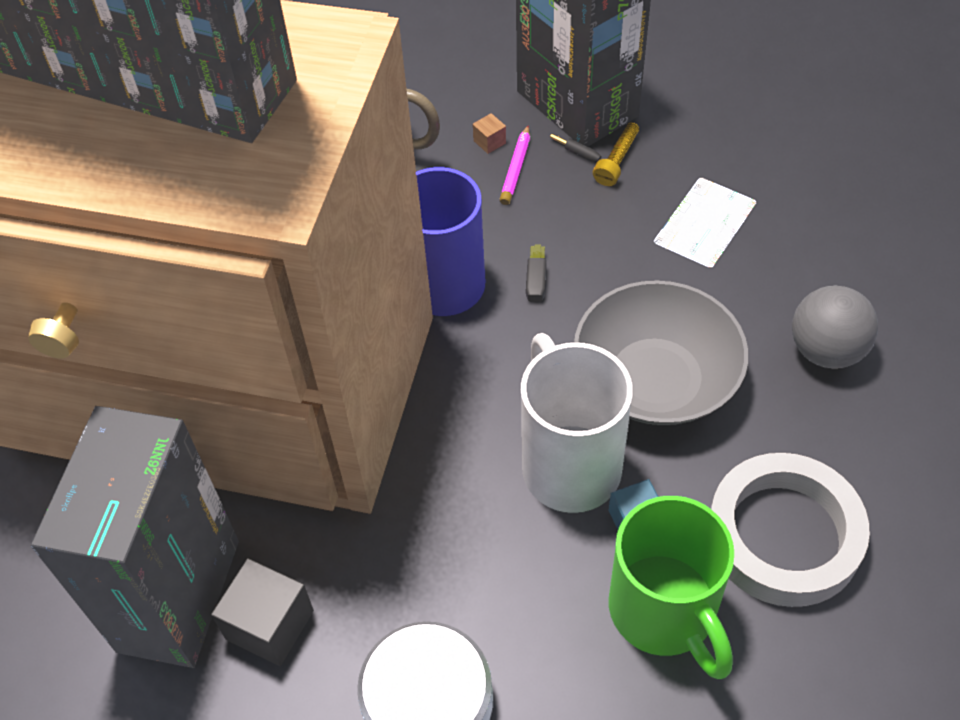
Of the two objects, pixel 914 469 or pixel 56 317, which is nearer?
pixel 56 317

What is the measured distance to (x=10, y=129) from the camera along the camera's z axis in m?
0.66

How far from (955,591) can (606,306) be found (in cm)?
31.9

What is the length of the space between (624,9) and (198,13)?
18.24 inches

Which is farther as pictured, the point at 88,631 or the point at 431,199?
the point at 431,199

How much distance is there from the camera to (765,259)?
96.6 centimetres

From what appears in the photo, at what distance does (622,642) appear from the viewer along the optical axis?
0.78m

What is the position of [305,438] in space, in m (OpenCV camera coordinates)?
(-0.111, 0.050, 0.748)

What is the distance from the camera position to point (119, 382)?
2.456ft

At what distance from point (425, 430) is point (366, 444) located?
0.306 feet

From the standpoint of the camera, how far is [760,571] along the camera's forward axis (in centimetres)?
78.3

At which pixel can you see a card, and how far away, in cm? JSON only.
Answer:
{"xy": [705, 222], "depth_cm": 99.0}

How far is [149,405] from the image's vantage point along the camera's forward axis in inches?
29.94

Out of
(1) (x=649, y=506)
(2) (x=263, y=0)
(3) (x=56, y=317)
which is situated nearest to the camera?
(2) (x=263, y=0)

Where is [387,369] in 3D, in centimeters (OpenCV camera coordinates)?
(-6.5, 0.7, 82.1)

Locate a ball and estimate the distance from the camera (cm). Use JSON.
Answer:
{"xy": [835, 326], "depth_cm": 85.6}

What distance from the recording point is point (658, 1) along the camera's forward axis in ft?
3.79

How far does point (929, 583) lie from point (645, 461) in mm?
210

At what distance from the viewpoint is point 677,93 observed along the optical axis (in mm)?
1081
